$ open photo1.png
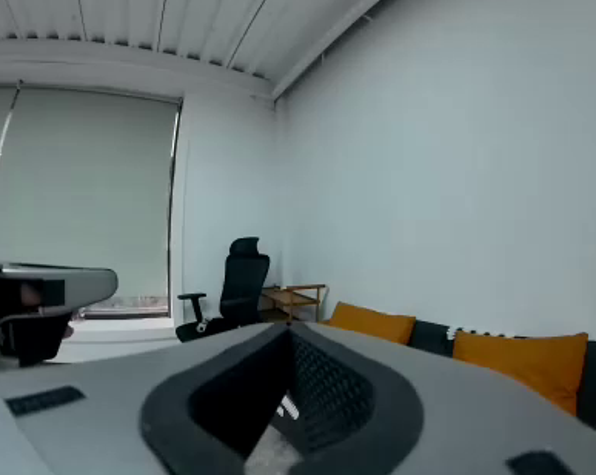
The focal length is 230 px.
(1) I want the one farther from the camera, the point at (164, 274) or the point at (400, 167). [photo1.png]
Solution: point at (164, 274)
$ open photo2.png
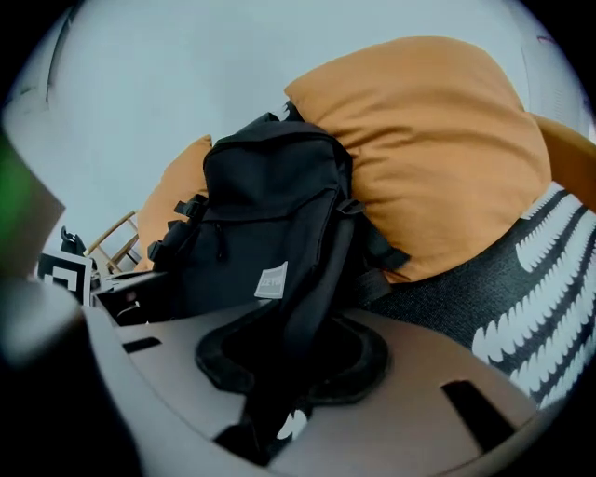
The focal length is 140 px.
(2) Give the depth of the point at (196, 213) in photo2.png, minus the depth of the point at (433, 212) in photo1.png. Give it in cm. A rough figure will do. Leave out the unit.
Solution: -87
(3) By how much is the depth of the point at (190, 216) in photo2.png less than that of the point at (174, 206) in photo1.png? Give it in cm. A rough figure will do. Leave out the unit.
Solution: 162
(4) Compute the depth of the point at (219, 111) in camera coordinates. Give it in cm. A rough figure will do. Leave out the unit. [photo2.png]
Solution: 29
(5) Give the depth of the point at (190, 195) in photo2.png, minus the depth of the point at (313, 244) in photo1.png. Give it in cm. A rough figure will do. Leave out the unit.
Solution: -160
